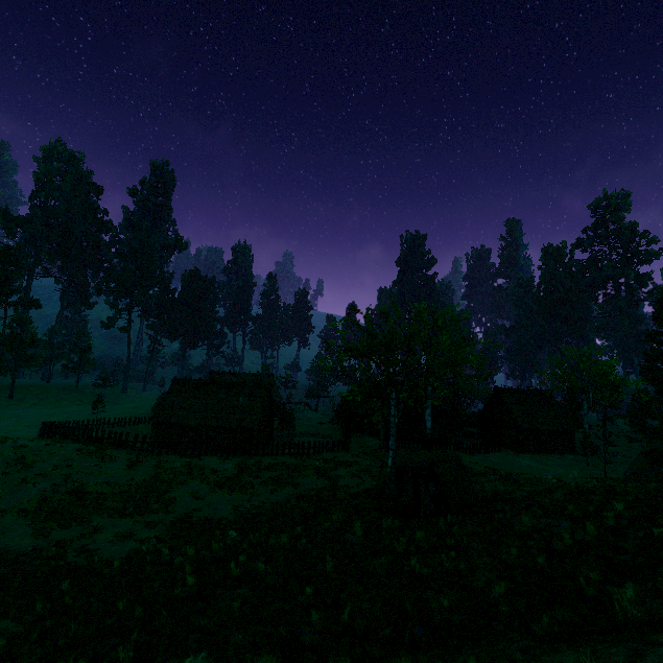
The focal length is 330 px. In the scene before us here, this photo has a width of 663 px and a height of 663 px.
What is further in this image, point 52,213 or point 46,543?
point 52,213

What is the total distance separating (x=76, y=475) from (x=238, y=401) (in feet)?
66.1

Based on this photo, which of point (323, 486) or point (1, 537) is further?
point (323, 486)

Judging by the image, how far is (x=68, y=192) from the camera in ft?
253

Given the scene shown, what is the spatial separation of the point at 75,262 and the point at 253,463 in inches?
2711

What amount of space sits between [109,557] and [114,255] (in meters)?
74.2

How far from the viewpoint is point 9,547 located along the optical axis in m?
13.2

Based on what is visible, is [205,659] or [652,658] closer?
[652,658]

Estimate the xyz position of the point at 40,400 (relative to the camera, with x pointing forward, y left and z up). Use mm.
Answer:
(55576, 48546, -11503)

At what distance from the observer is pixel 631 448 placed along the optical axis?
54.7m

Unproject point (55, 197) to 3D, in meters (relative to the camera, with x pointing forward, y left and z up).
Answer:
(76.28, 63.09, 30.54)

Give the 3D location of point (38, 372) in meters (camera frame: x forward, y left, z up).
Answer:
(79.81, 70.22, -9.78)

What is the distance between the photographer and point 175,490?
68.0 feet

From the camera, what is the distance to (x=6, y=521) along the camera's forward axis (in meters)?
15.6

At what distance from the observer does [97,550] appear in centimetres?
1242

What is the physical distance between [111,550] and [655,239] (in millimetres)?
106978

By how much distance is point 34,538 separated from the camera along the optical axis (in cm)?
1422

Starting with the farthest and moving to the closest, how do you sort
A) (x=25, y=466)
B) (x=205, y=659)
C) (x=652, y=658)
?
(x=25, y=466) > (x=205, y=659) > (x=652, y=658)

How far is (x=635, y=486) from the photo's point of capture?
1299cm

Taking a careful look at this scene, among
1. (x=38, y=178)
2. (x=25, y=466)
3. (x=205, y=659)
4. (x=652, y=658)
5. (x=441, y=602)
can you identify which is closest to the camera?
(x=652, y=658)

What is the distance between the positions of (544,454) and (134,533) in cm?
4479

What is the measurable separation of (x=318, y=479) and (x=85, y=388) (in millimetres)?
63793

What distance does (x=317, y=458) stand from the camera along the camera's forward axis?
29589 millimetres
